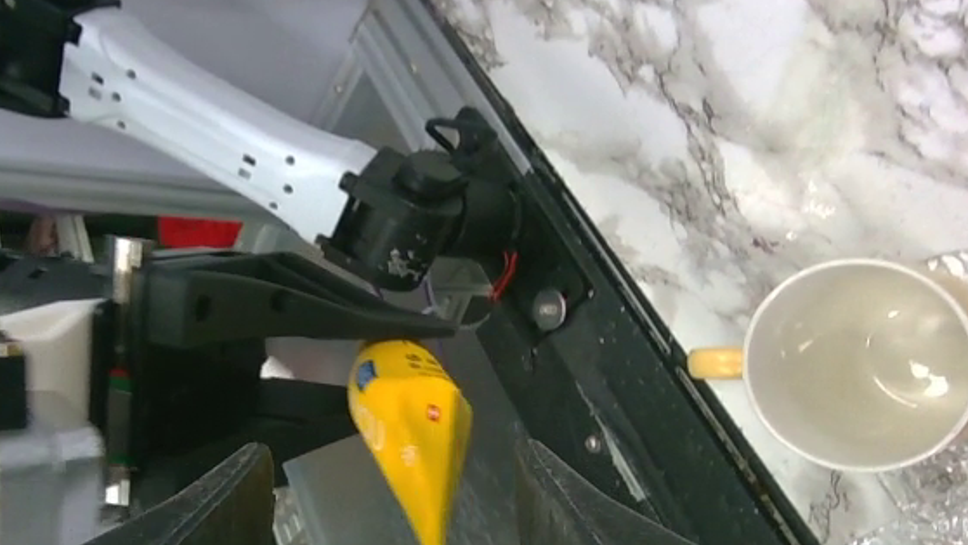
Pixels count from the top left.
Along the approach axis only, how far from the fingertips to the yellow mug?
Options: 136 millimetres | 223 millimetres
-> 136 millimetres
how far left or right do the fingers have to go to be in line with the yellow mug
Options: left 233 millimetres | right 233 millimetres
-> right 233 millimetres
